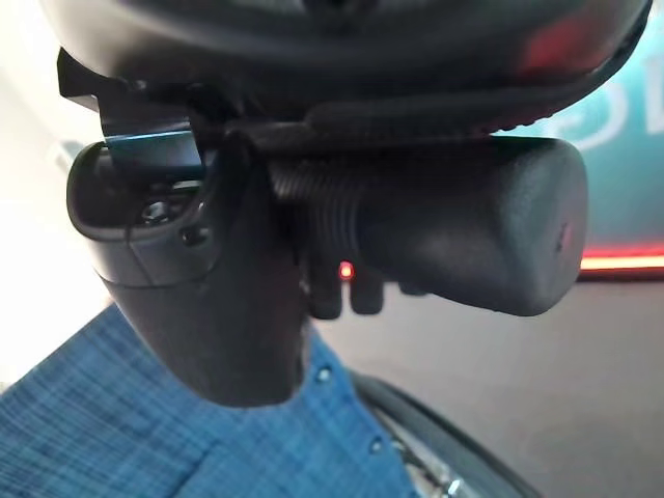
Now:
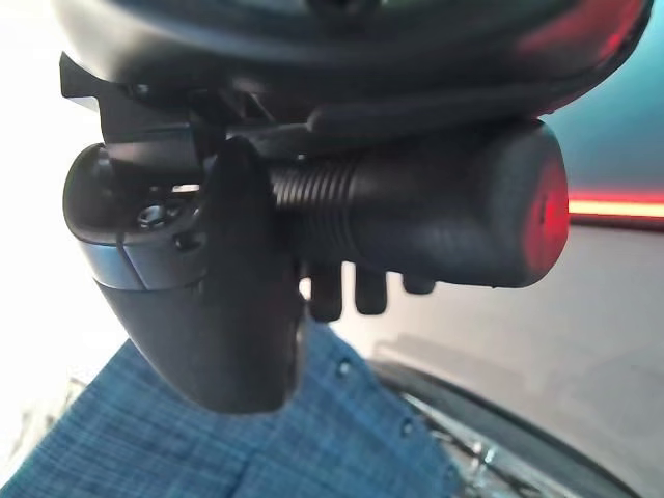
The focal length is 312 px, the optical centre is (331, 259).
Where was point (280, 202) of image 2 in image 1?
moved
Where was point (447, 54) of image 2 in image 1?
on the gripper
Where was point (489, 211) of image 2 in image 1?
moved
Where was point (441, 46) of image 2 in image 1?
on the gripper
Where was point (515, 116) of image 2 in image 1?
on the gripper
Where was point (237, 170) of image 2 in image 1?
on the gripper
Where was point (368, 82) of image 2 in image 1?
on the gripper
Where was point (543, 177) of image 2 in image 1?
on the gripper
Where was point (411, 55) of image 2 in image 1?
on the gripper
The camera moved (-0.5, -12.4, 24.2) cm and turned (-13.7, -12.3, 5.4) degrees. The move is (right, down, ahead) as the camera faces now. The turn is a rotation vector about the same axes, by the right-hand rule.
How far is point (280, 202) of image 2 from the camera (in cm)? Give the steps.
Match in image 1: it moved, so can't triangulate
Depth by eye ≈ 7.7 cm
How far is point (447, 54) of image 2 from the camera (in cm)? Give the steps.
Match in image 1: it moves with the camera, so can't triangulate
Depth by eye ≈ 4.6 cm
